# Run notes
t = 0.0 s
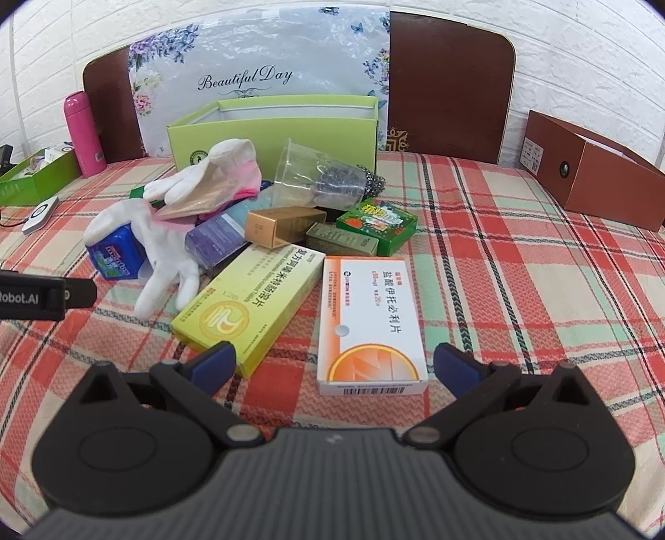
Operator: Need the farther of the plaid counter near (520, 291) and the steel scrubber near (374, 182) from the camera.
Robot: The steel scrubber.
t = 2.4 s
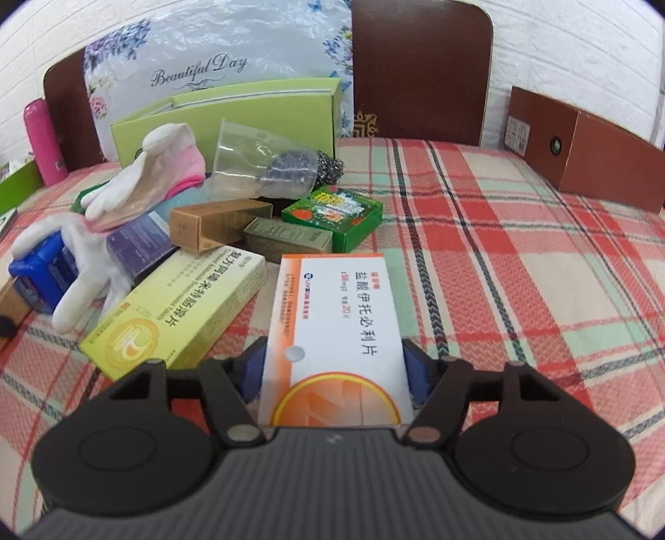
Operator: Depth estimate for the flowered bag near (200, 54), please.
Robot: About 0.357 m.
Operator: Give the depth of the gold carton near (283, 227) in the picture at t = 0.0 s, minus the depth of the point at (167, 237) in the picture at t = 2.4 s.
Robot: 0.045 m.
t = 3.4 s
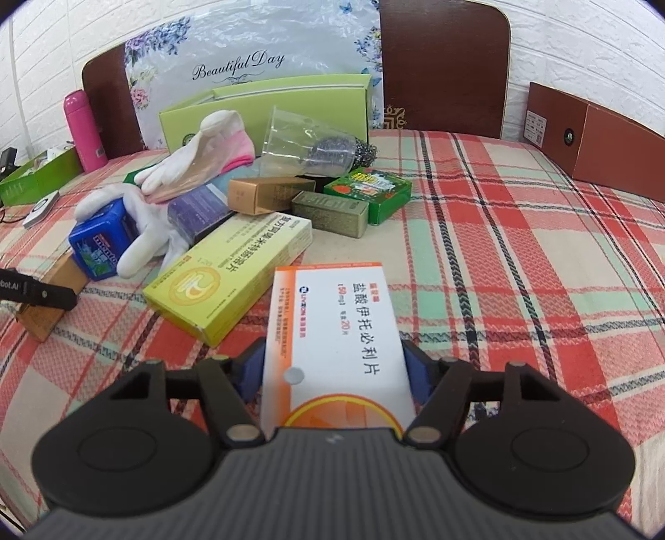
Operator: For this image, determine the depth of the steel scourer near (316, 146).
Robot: About 0.269 m.
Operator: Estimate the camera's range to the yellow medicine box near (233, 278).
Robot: About 0.186 m.
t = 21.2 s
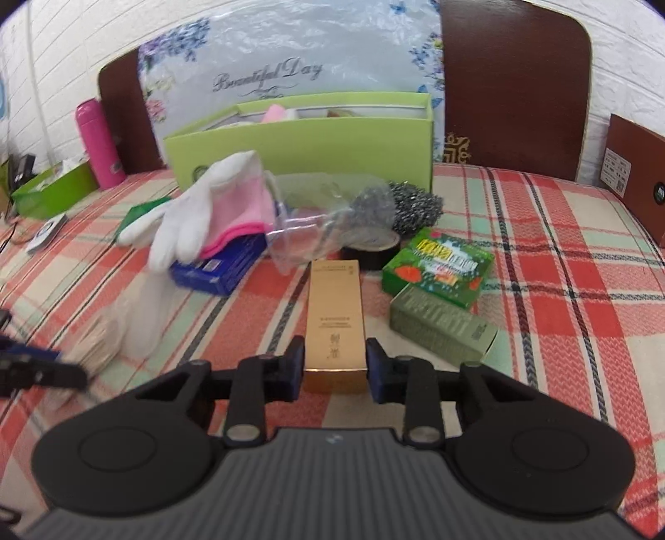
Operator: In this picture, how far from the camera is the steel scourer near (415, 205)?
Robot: About 0.222 m.
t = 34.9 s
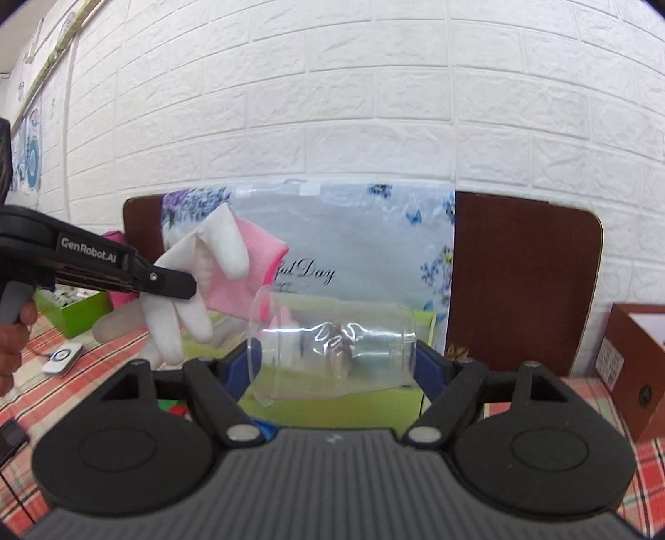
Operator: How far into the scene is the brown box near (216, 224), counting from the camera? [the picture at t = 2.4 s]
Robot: About 0.193 m.
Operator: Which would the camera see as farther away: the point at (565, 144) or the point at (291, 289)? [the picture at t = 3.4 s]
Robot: The point at (565, 144).
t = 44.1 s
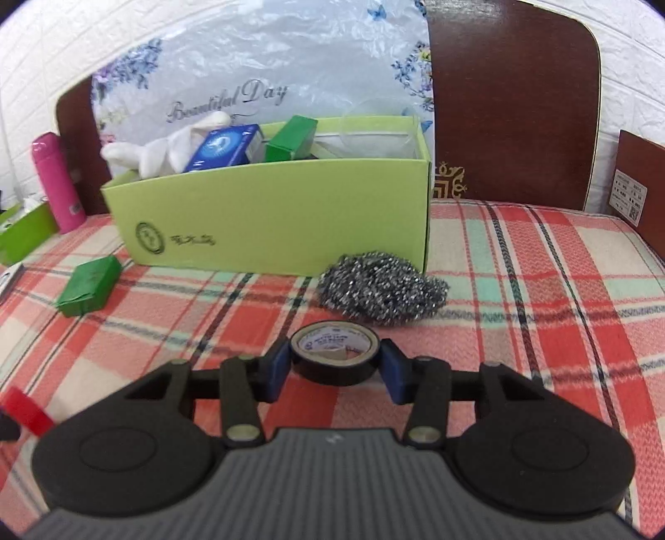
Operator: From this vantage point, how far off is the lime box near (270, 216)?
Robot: About 0.202 m.
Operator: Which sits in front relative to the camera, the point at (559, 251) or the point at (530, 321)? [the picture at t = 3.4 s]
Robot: The point at (530, 321).
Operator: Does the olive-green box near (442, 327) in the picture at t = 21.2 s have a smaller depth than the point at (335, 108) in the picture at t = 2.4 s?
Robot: Yes.
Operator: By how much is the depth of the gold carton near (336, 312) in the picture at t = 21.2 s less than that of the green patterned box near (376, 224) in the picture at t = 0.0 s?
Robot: 0.144 m.
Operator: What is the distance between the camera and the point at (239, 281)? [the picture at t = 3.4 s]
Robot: About 0.184 m.
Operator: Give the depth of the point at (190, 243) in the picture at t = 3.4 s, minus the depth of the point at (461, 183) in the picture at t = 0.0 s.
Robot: -0.169 m.
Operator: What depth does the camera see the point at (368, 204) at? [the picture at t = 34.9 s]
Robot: About 0.380 m.
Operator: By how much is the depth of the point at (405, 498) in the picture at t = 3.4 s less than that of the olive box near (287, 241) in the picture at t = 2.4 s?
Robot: 0.166 m.
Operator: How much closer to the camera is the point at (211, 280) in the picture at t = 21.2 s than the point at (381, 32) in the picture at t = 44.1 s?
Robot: 0.037 m.
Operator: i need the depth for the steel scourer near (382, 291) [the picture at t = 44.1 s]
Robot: About 0.169 m.
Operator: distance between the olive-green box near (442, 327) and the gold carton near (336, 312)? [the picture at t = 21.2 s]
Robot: About 0.057 m.
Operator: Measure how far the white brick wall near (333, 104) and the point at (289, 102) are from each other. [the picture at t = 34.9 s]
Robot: About 0.066 m.
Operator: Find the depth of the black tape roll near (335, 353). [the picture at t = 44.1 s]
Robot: About 0.132 m.
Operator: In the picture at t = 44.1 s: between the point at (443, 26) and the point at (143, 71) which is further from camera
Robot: The point at (143, 71).
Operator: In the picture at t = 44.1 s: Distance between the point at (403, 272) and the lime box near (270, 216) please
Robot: About 0.094 m.
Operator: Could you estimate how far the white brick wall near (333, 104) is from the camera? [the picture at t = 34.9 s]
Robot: About 0.379 m.
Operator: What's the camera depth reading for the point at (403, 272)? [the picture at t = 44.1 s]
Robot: About 0.168 m.
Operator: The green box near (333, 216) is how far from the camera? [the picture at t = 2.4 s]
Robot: About 0.233 m.
